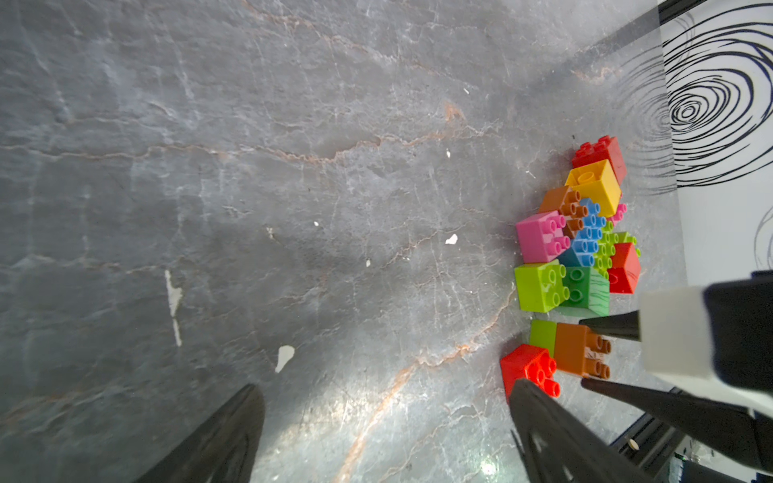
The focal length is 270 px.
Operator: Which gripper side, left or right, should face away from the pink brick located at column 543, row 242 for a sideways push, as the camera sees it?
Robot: Left
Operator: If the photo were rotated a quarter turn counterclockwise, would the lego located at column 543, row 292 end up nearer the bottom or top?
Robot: Top
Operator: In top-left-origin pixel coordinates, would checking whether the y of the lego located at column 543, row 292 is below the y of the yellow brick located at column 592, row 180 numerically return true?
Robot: No
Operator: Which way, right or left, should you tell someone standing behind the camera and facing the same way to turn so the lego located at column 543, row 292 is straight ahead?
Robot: Right
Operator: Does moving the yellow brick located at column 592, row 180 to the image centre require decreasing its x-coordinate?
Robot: Yes
